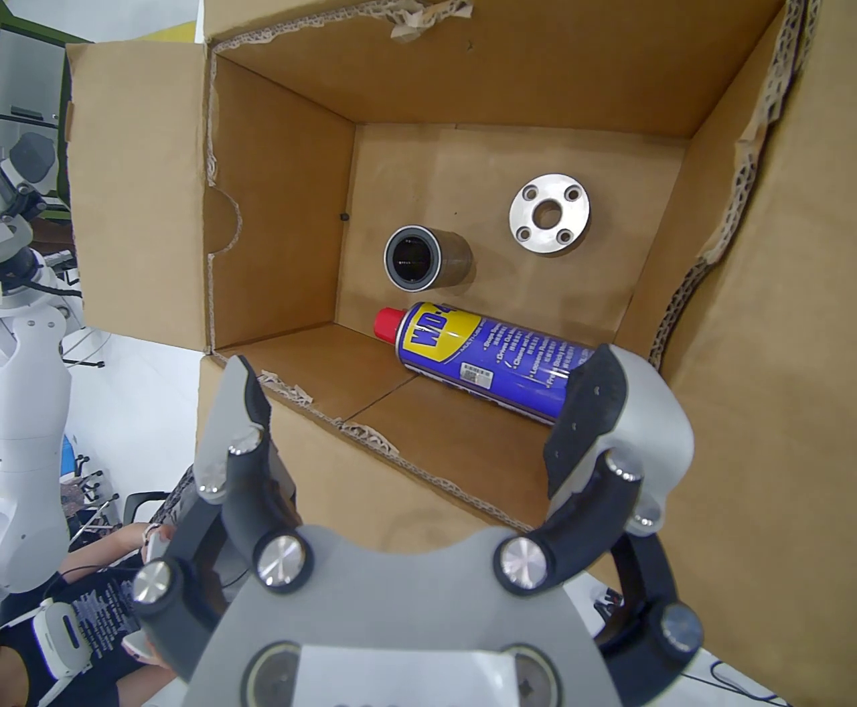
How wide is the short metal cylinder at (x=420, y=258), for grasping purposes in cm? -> About 4.6 centimetres.
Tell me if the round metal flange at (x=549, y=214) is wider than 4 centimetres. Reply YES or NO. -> YES
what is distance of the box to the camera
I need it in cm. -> 24.8 centimetres from the camera.
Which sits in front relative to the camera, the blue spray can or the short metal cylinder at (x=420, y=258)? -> It looks like the blue spray can is nearer.
